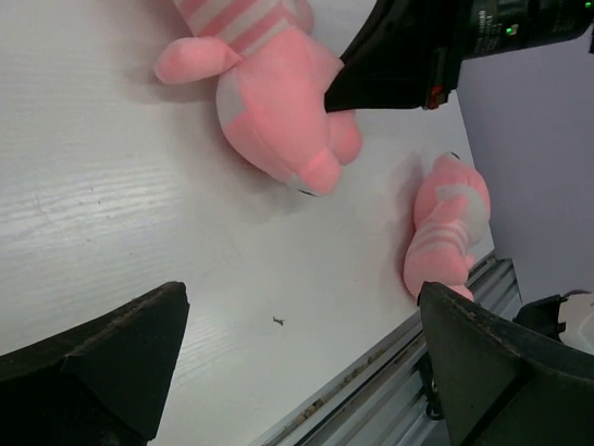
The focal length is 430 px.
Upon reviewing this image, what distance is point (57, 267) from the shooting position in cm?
23.2

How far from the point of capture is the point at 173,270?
28.1 centimetres

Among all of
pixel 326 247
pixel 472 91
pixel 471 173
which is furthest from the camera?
pixel 472 91

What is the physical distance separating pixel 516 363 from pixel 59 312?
22.7cm

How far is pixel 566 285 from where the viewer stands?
0.72m

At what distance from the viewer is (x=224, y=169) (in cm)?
32.7

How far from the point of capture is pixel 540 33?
291 mm

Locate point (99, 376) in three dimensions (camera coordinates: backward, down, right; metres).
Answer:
(-0.092, 0.033, -0.043)

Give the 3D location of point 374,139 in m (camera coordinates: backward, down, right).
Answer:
(-0.495, -0.096, 0.091)

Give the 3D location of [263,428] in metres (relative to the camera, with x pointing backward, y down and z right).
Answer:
(-0.307, 0.151, -0.024)

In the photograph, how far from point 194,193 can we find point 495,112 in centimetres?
63.2

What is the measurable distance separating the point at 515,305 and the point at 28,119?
775mm

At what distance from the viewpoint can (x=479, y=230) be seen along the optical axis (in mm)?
489

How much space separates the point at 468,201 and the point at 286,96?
0.27 metres

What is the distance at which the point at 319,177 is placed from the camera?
0.31m

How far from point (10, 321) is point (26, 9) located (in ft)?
0.56

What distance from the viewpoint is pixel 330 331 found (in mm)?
380

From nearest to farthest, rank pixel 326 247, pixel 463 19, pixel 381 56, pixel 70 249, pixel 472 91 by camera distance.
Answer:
pixel 70 249
pixel 463 19
pixel 381 56
pixel 326 247
pixel 472 91

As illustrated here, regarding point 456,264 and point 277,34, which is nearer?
point 277,34

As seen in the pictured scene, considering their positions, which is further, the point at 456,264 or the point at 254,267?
the point at 456,264

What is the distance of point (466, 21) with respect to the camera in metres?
0.27

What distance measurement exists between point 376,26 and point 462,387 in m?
0.27
